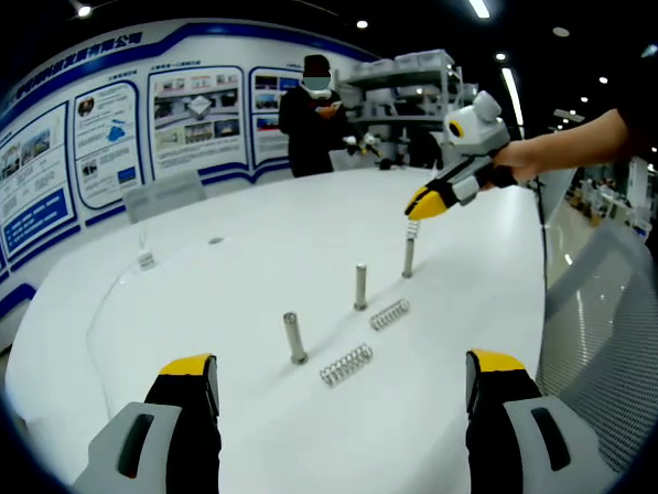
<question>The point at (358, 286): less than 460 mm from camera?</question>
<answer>Yes</answer>
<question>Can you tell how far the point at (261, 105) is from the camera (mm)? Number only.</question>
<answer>1996</answer>
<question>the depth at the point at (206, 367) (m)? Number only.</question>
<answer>0.086</answer>
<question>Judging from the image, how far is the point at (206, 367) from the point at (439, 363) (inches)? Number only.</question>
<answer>7.9</answer>
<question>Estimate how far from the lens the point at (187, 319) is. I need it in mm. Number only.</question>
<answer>259</answer>
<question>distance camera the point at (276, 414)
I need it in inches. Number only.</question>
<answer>6.1</answer>
